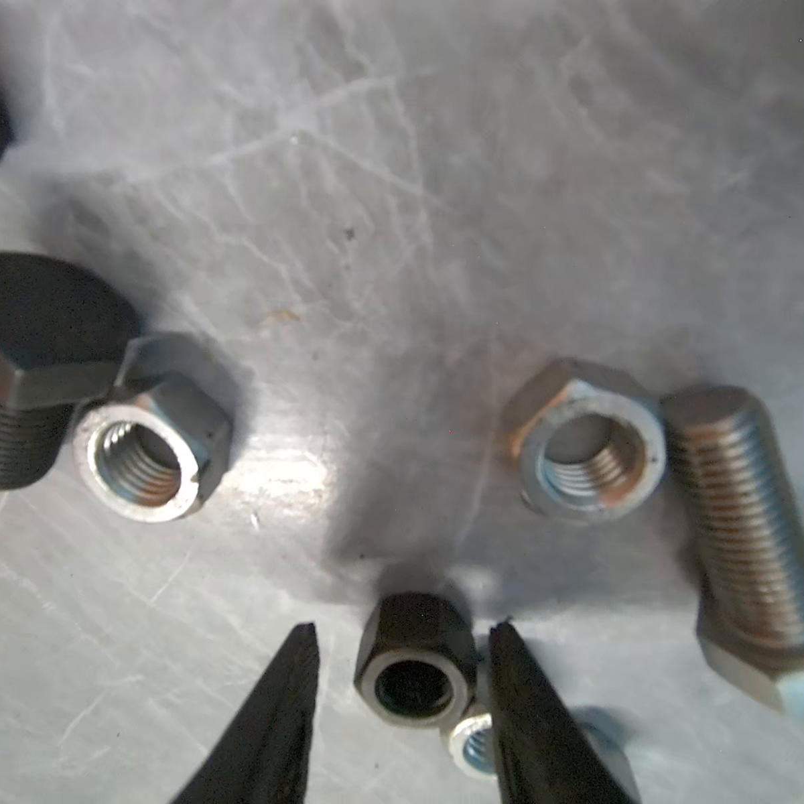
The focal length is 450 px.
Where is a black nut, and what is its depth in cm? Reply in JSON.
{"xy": [414, 671], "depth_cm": 9.9}
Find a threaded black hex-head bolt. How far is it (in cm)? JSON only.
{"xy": [30, 325], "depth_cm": 6.7}
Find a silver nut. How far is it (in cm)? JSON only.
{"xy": [151, 478], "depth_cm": 9.0}
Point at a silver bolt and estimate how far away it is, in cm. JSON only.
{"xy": [780, 618], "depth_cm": 7.6}
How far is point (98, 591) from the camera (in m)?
0.112
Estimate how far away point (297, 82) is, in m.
0.070
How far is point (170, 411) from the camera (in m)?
0.080
